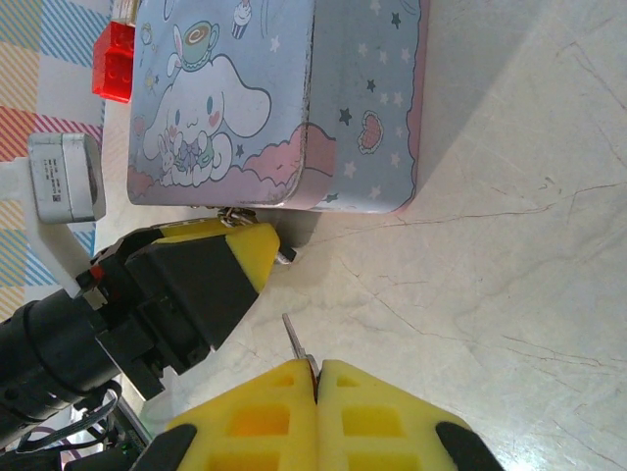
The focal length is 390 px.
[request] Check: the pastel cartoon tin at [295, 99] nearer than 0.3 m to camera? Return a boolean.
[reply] true
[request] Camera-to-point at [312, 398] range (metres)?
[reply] 0.072 m
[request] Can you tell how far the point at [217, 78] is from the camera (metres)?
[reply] 0.163 m
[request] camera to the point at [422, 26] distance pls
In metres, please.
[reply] 0.173 m
